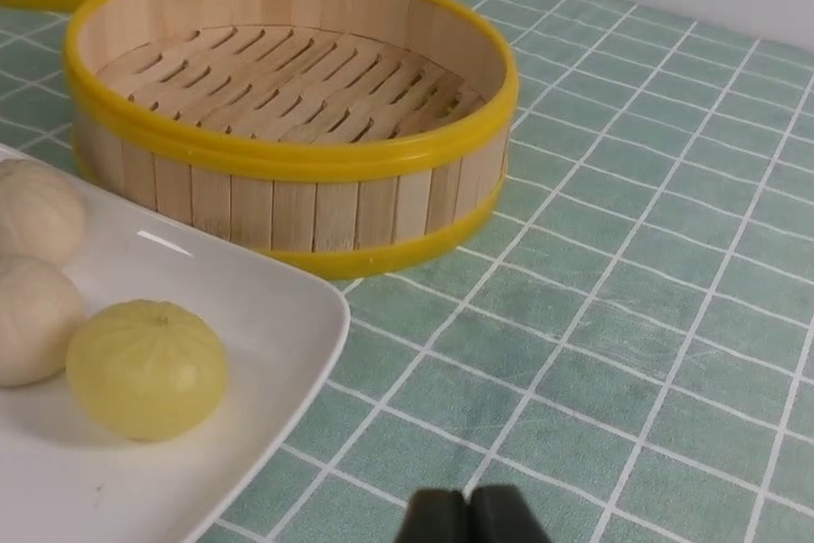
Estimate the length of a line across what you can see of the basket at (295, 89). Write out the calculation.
Physical size ≈ 20.7 cm
Edges: (66, 66), (505, 156)
Size in the image = √((505 − 66)² + (156 − 66)²) = 448 px
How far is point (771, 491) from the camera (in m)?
0.378
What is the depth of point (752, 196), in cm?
56.2
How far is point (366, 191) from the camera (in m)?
0.428
